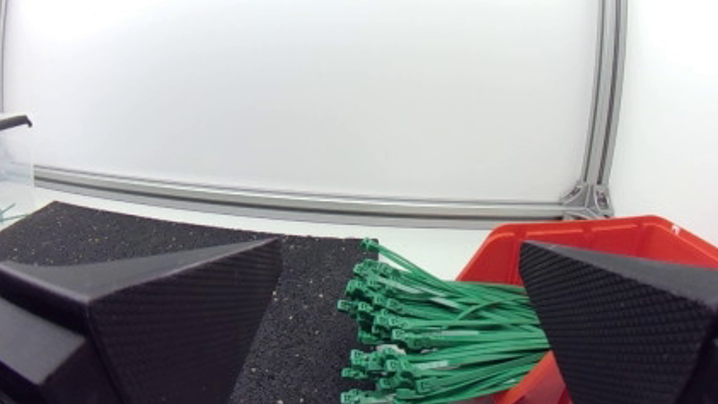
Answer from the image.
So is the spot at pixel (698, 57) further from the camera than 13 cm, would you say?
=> yep
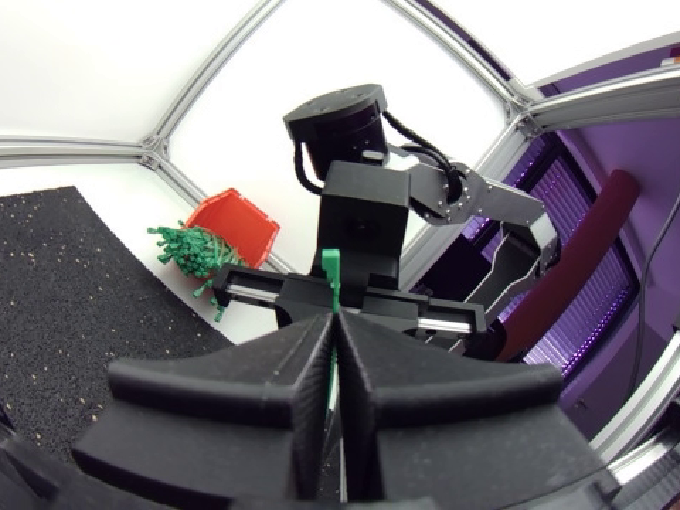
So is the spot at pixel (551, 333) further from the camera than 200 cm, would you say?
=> yep
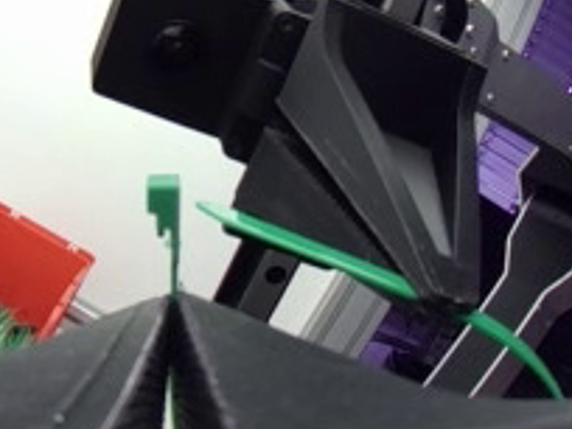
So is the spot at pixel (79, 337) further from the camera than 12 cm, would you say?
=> nope
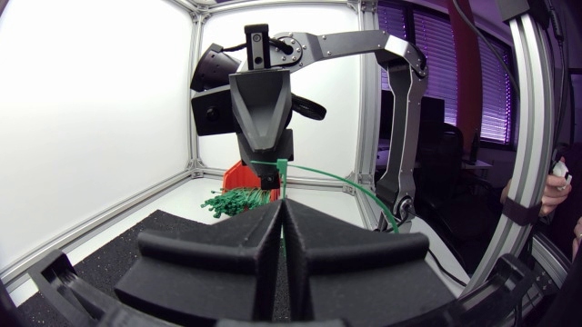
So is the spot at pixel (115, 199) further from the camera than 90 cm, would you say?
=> nope
